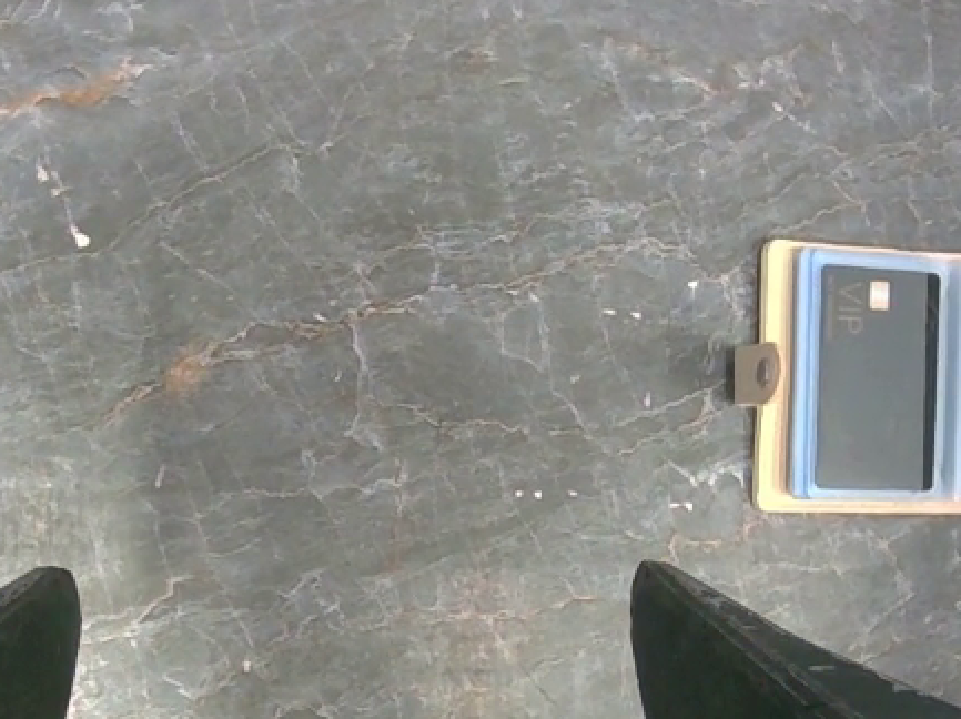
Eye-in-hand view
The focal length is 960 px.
sensor-to-black VIP card distance: 14.6 in.
longest side of the black VIP card: 3.3 in.
